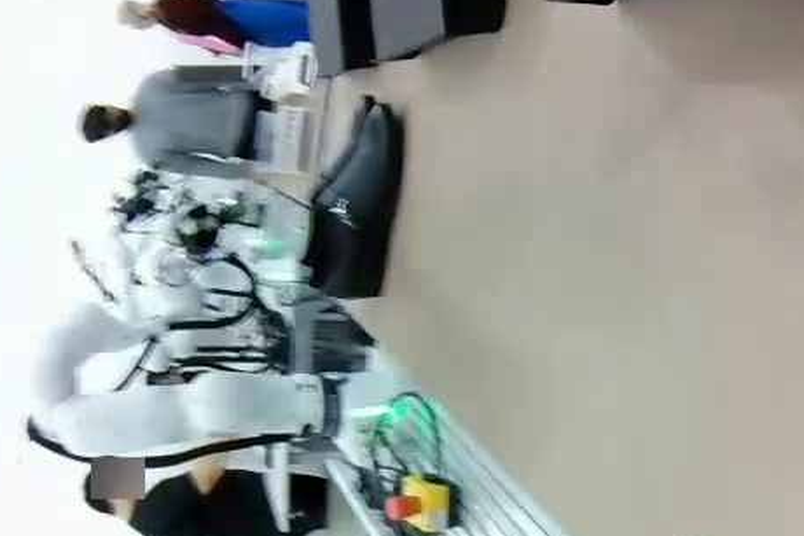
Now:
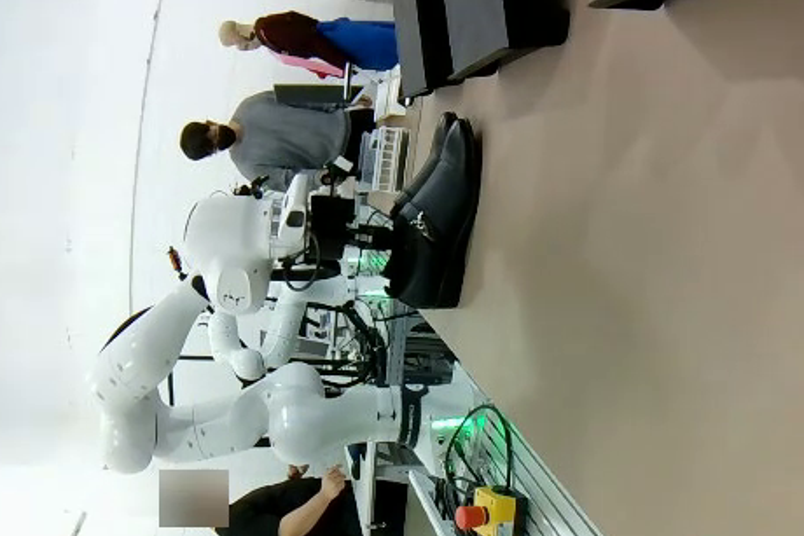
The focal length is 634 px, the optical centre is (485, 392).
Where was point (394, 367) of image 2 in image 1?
[303, 353]
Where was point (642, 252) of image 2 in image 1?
[592, 249]
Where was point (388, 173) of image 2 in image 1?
[290, 154]
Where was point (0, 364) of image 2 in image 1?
out of view
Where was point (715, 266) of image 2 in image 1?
[675, 267]
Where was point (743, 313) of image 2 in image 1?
[707, 315]
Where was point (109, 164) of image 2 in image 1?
[7, 154]
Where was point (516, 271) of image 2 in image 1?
[447, 262]
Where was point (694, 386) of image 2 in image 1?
[654, 385]
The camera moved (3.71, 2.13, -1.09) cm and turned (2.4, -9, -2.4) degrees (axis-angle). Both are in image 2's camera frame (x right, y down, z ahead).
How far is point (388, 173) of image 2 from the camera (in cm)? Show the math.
Same point in image 1: (290, 154)
Lens distortion: too large to triangulate
Estimated depth ≈ 211.4 cm
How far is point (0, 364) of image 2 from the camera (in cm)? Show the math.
Same point in image 1: out of view, so can't triangulate
Estimated depth ≈ 377.5 cm
